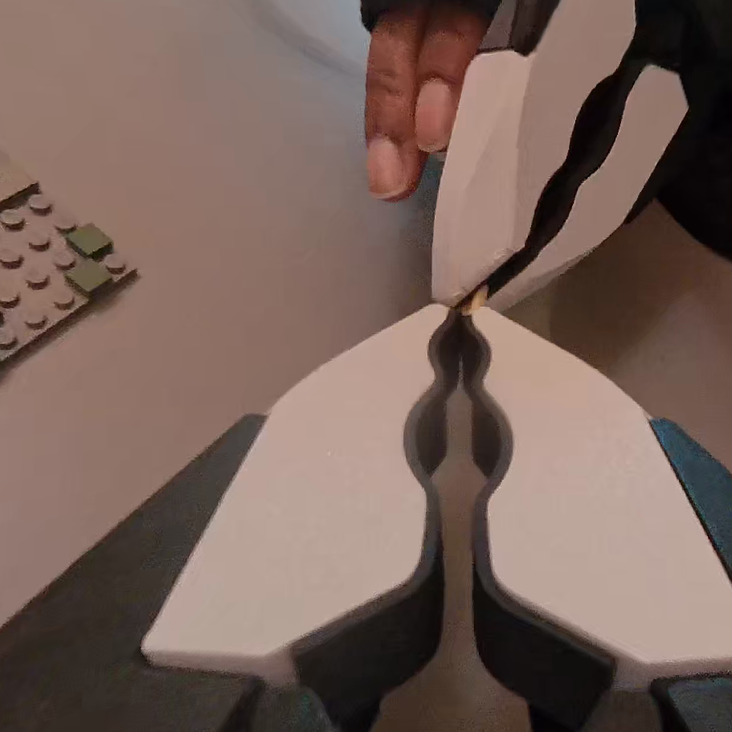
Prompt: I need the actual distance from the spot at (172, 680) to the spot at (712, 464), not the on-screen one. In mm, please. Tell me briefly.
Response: 68 millimetres

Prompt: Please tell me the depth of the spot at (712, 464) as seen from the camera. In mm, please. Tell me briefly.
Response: Roughly 81 millimetres from the viewpoint.

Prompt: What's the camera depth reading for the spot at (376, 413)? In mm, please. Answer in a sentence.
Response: The camera is 96 millimetres from the spot at (376, 413).

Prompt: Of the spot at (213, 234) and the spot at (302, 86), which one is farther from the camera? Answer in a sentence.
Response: The spot at (302, 86) is the more distant one.

